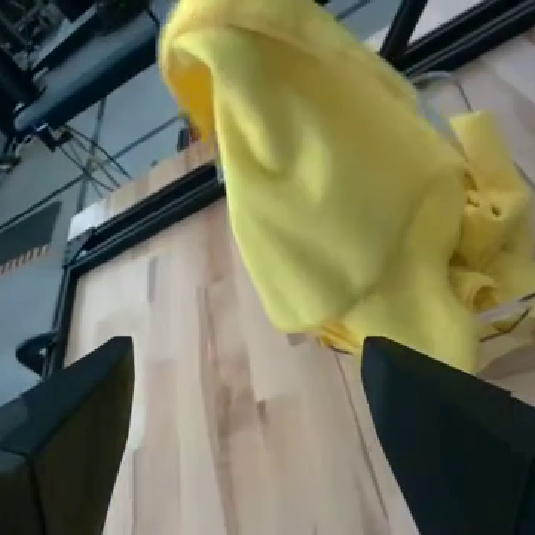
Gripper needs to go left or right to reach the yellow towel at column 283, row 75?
right
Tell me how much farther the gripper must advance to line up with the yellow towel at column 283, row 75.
16.7 centimeters
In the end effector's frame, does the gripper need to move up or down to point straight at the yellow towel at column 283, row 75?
up
